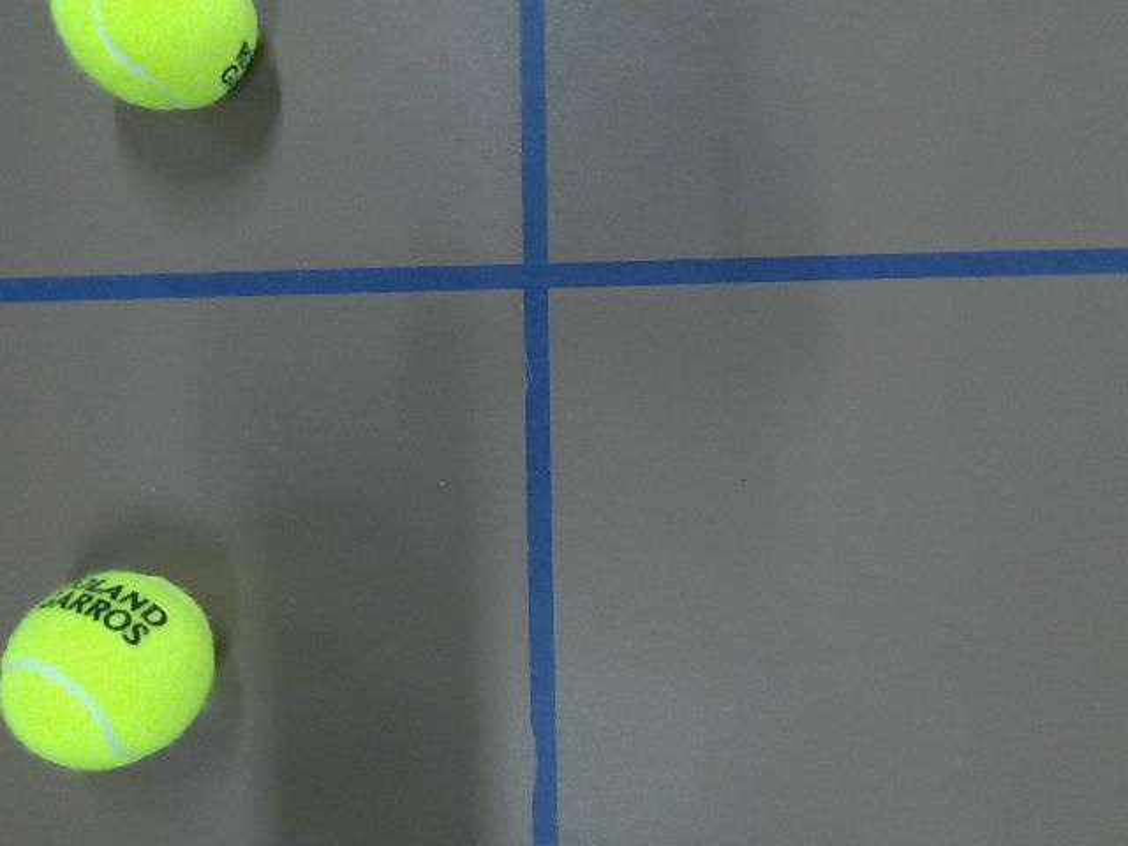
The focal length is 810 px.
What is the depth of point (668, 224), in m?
0.328
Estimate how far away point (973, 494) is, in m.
0.325
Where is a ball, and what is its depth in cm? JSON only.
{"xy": [108, 665], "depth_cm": 26.9}
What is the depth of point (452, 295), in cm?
33.0
